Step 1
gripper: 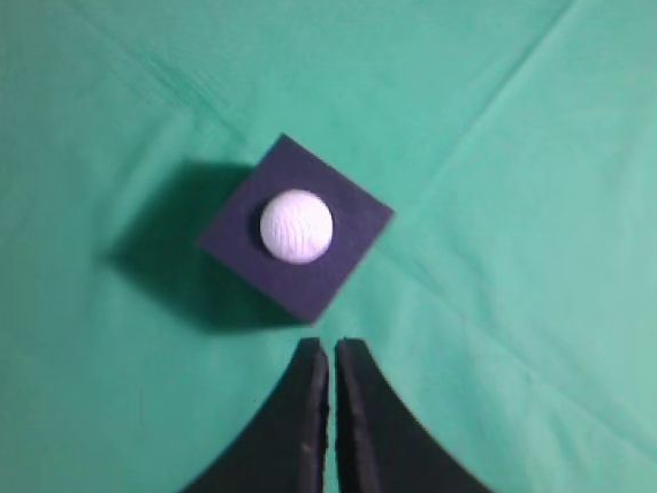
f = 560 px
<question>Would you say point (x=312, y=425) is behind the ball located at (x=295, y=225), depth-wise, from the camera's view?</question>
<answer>Nope.</answer>
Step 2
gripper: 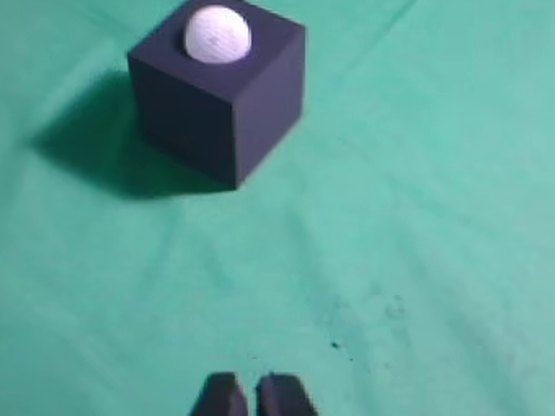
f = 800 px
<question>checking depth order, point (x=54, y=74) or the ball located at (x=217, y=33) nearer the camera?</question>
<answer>The ball located at (x=217, y=33).</answer>
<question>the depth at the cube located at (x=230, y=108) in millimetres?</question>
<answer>461 mm.</answer>
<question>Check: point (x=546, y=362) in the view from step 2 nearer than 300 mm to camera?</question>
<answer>Nope.</answer>
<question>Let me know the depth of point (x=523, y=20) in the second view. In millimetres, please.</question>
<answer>631 mm.</answer>
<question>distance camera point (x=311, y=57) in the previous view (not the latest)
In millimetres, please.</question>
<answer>423 mm.</answer>
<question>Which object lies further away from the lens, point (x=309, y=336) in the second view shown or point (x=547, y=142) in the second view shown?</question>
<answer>Point (x=547, y=142) in the second view shown.</answer>
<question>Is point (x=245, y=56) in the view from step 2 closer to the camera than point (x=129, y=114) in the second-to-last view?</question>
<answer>Nope.</answer>
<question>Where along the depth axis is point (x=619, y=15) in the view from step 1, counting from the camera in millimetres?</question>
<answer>430 mm.</answer>
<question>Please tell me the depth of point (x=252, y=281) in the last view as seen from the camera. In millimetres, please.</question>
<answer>472 mm.</answer>
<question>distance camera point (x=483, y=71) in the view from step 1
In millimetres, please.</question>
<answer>423 mm.</answer>
